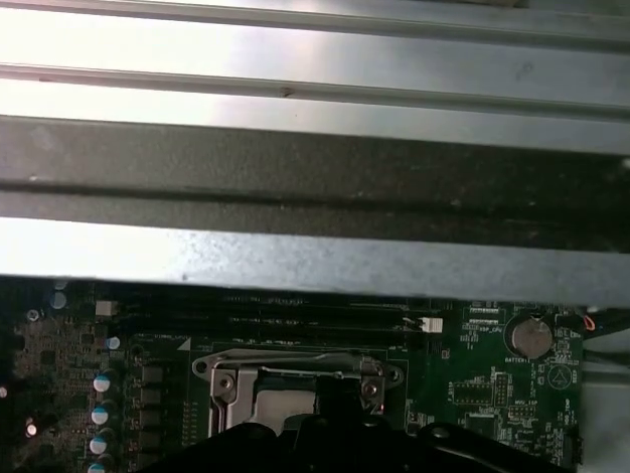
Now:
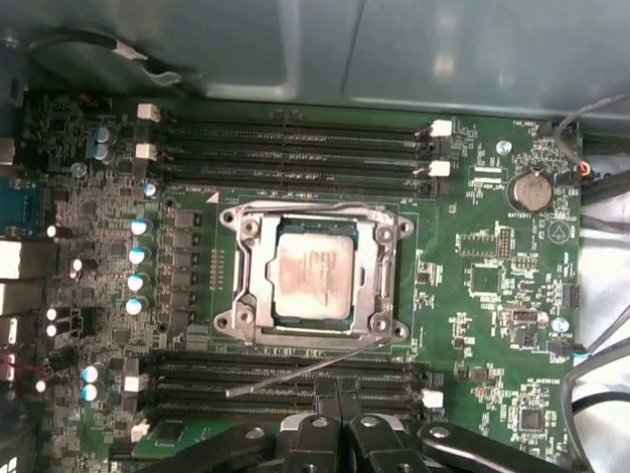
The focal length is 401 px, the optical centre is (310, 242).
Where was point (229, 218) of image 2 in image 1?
[203, 368]
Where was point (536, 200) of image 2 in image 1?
[536, 348]
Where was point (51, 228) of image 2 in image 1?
[2, 390]
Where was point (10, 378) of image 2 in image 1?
out of view
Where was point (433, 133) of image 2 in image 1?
hidden
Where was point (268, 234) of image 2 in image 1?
[244, 390]
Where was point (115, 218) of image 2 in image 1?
[76, 368]
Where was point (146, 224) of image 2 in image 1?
[110, 379]
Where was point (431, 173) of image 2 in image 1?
[422, 328]
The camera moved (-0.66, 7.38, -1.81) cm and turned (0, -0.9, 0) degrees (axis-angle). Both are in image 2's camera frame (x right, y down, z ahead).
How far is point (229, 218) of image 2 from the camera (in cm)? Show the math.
In image 1: (203, 368)
Lens distortion: small
With the camera's turn undone = (203, 368) rotated by (0, 0.9, 0) degrees = (210, 367)
Parallax in y = 367 − 218 = 149 px
Pixels from centre = 367 − 242 = 125 px
Depth = (focal length × move down − pixels from centre × move ahead) / parallax = (401 × 7.38 − 125 × (-1.81)) / 149 = (2959.38 − (-226.25)) / 149 = 3185.63 / 149 = 21.4 cm
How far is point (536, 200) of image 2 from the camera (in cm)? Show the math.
In image 1: (536, 348)
Lens distortion: small
With the camera's turn undone = (536, 348) rotated by (0, 0.9, 0) degrees = (544, 349)
Parallax in y = 349 − 200 = 149 px
Pixels from centre = 349 − 242 = 107 px
Depth = (focal length × move down − pixels from centre × move ahead) / parallax = (401 × 7.38 − 107 × (-1.81)) / 149 = (2959.38 − (-193.67)) / 149 = 3153.05 / 149 = 21.2 cm
